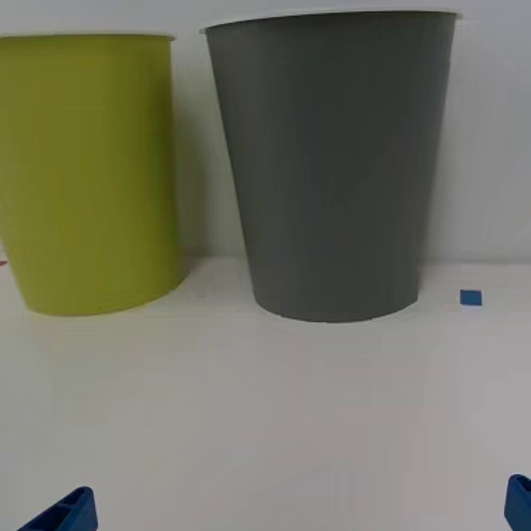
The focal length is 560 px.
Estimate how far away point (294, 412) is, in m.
0.345
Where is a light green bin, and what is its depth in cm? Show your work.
Pixel: (84, 165)
Edge pixels: (64, 35), (79, 315)
Apparent span = √((79 - 64)² + (315 - 35)²) = 280 px
Real span ≈ 22.7 cm
Distance from the camera = focal length · real span / apparent span = 560 · 22.7 / 280 = 45.4 cm
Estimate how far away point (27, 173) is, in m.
0.446
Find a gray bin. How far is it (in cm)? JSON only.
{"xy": [332, 165], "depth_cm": 40.3}
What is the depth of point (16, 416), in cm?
35.5
